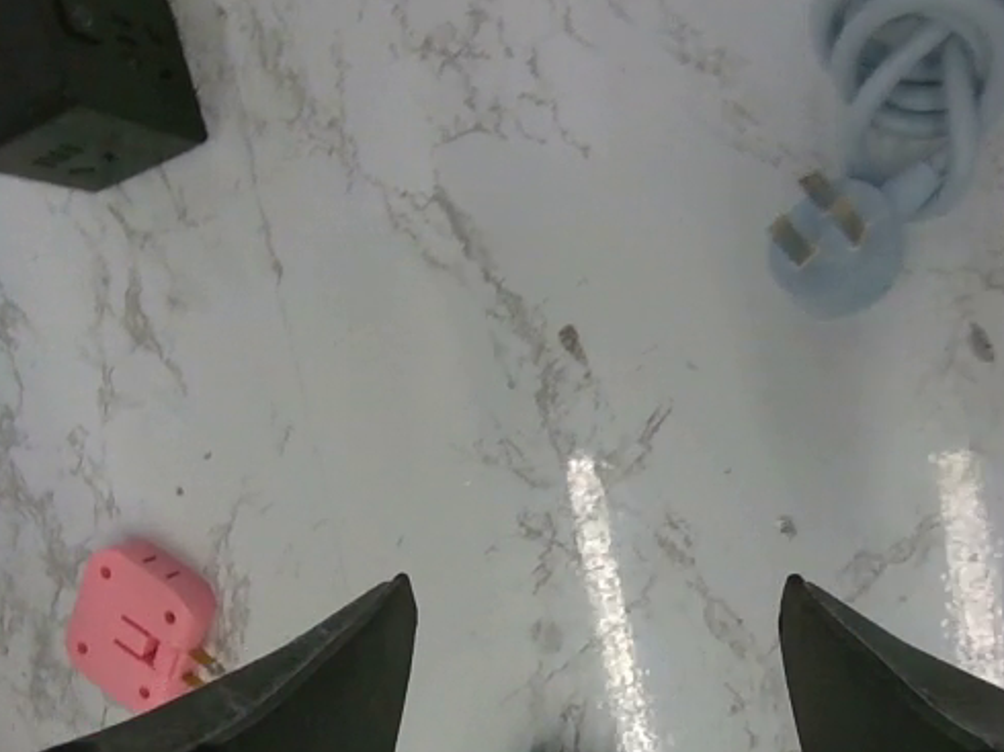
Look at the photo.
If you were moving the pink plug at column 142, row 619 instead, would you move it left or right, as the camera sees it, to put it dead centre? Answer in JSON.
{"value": "right"}
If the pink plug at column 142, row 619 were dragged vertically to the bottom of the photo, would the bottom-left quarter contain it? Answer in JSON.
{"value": "yes"}
